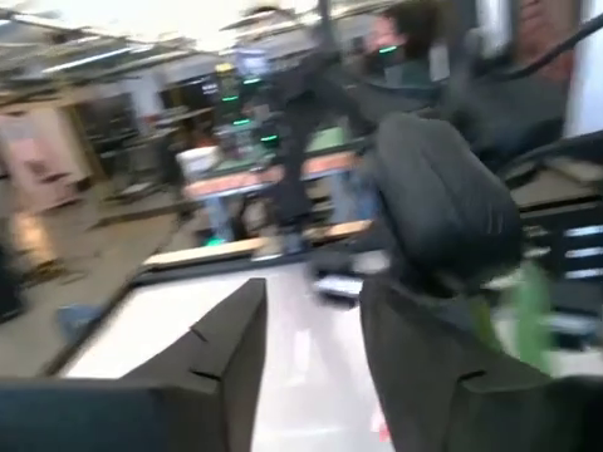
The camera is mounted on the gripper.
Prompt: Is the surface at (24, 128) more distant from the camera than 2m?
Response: Yes.

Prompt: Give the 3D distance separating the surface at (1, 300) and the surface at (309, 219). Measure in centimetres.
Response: Looks like 319.8cm.

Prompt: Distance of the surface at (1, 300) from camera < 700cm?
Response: Yes.

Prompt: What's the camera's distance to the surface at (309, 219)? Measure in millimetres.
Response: I'd estimate 808mm.

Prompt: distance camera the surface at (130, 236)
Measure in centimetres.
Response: Depth: 420.7cm.

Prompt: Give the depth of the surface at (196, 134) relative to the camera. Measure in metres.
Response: Maybe 4.946m.

